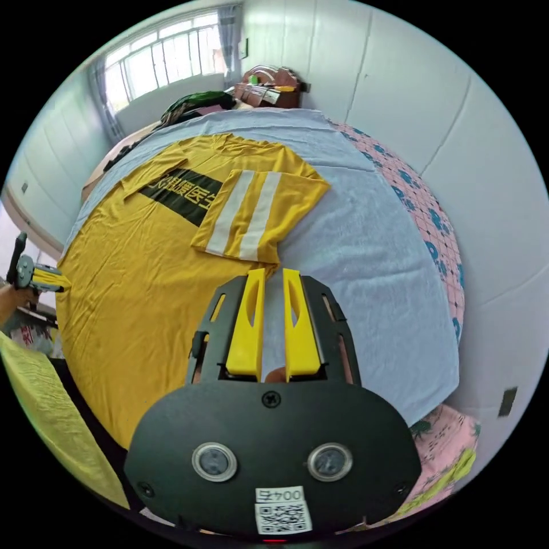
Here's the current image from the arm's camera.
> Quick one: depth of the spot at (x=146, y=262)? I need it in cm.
22.6 cm or so.
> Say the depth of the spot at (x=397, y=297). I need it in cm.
About 23.0 cm.
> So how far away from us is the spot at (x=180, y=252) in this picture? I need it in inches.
The spot at (x=180, y=252) sits about 9.3 in away.
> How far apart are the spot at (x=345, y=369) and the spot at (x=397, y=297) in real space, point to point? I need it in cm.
Approximately 24.8 cm.
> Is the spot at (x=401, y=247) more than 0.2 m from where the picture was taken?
Yes.
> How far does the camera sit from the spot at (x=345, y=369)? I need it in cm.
5.9 cm or so.
